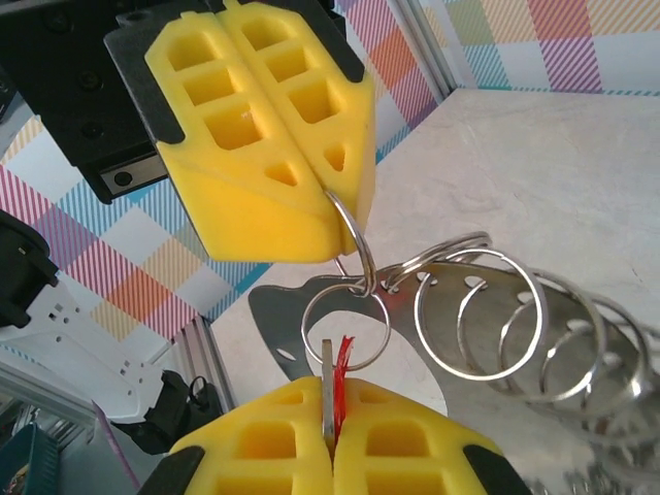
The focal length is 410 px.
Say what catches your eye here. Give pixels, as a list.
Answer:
- small split ring [312, 309]
- key [328, 361]

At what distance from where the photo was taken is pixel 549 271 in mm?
452

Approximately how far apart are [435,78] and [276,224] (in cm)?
90.9

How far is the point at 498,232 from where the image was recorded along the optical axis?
53.1 cm

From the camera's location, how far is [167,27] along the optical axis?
0.095 meters

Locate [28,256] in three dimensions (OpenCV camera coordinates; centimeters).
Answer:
(-26.9, 0.7, 36.3)

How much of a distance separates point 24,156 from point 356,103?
72.1 centimetres

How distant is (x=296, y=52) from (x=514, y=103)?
0.719 m

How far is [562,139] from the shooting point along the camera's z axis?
1.885 feet

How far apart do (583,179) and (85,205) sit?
29.77 inches

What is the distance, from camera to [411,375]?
46.7 centimetres

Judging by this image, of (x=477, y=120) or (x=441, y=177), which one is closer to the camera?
(x=441, y=177)

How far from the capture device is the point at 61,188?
660 mm

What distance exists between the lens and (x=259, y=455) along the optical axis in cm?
7.1

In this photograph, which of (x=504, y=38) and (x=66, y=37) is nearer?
(x=66, y=37)

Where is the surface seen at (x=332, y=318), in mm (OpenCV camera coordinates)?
(11, 104, 607)

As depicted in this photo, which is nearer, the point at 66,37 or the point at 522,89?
the point at 66,37

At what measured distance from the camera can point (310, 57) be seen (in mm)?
95
